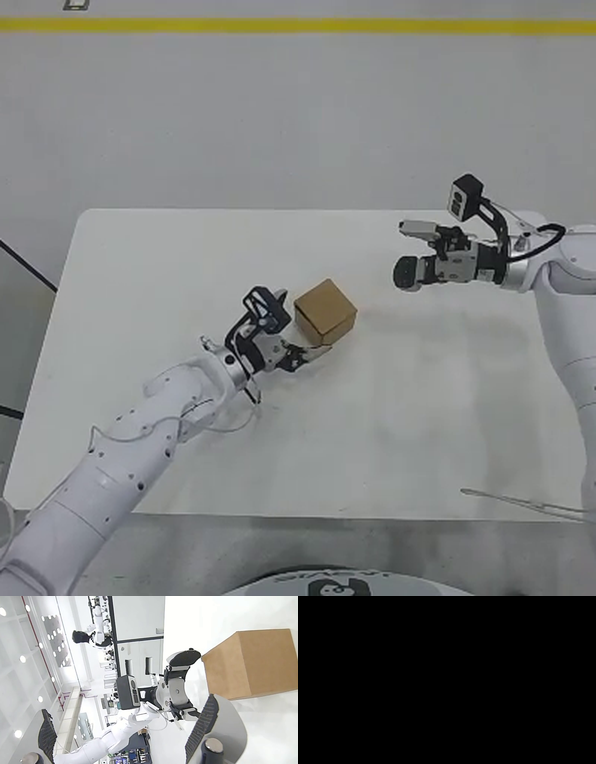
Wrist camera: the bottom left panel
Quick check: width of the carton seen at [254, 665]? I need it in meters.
approximately 0.085 meters
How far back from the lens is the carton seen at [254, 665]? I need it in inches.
approximately 7.5 inches
